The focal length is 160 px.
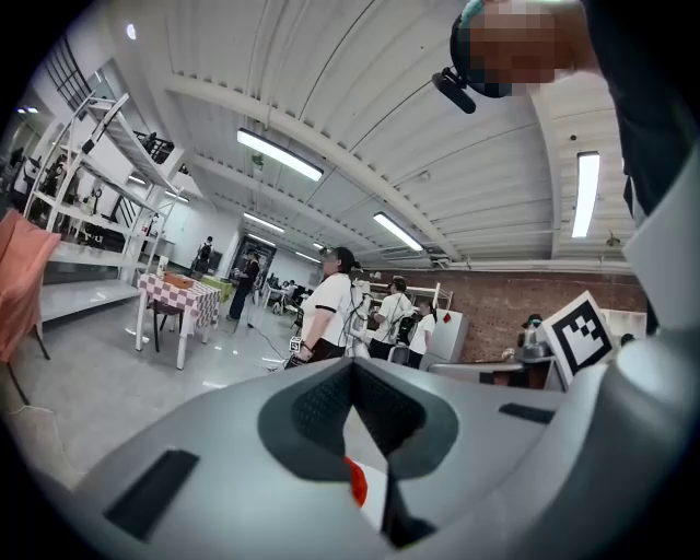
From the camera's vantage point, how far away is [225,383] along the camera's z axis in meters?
1.178

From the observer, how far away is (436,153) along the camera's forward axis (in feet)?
4.457

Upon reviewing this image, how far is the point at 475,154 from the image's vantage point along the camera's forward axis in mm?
1173

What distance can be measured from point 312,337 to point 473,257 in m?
3.772

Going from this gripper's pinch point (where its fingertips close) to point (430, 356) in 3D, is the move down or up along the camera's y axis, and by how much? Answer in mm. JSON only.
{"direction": "down", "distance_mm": 1280}

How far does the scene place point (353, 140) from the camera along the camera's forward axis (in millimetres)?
1531

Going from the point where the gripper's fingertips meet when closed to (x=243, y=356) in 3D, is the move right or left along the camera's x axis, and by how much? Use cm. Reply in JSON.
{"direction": "left", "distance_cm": 140.2}

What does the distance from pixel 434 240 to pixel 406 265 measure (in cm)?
158.7

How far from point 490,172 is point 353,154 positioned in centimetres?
159.0

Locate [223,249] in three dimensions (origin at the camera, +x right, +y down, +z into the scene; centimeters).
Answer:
(-356.0, -84.1, 389.9)

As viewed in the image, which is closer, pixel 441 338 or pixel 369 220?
pixel 441 338

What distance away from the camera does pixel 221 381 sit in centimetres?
118.3

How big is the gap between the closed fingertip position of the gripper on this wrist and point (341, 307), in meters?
0.936

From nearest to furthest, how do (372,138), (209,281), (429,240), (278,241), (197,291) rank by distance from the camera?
1. (197,291)
2. (372,138)
3. (209,281)
4. (429,240)
5. (278,241)

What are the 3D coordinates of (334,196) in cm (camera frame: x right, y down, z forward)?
(-30.4, -151.4, 277.6)

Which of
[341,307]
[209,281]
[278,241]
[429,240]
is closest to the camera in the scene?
[341,307]

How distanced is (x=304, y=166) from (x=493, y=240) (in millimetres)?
3167

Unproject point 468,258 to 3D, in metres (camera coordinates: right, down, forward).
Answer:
(2.228, -0.403, 2.718)

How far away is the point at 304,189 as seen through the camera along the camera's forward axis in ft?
9.144

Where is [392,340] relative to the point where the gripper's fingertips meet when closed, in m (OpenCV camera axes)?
(0.427, 0.591, 1.542)

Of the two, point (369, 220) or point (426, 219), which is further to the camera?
point (369, 220)

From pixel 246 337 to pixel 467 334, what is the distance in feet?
12.876

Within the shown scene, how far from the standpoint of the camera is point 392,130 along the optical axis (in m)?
1.282

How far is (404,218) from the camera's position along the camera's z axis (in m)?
2.785

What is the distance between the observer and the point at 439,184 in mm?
1758

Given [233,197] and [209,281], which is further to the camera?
[233,197]

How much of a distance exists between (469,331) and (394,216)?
8.504 ft
